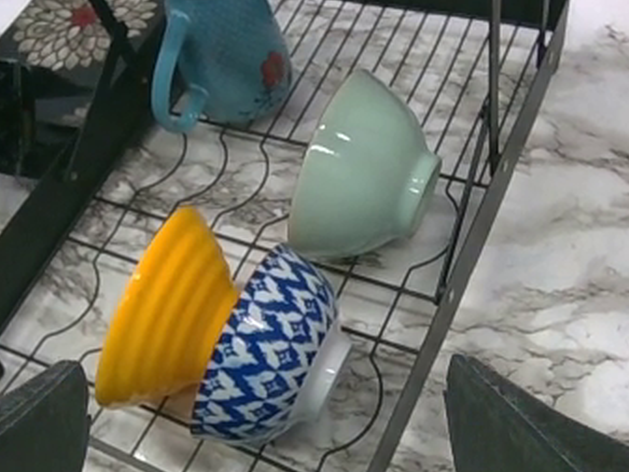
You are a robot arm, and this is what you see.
### Along the viewing direction, how far away is pixel [153, 390]? Tell me briefly.
390 mm, roughly.

### What is the depth value of pixel [275, 237]? Tell me briefly.
Pixel [275, 237] sits about 521 mm away.

### Am I right that pixel [142, 211] is closer to the camera than pixel [405, 349], or not? (Y/N)
N

### Which sits closer to the camera, pixel [400, 152] or pixel [211, 144], in this frame? Tell me briefly.
Pixel [400, 152], I think.

